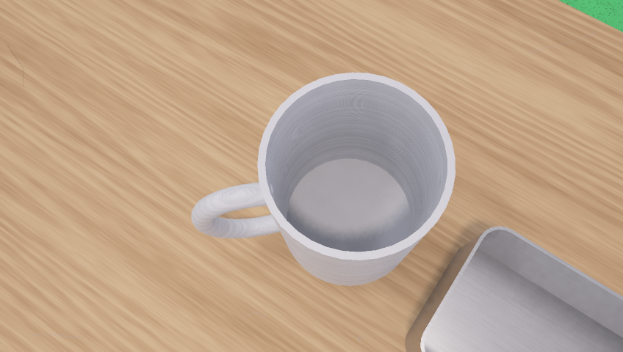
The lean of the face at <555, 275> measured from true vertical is 0°.
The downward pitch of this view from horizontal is 73°.
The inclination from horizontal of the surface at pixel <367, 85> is 90°.
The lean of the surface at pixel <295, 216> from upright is 90°.
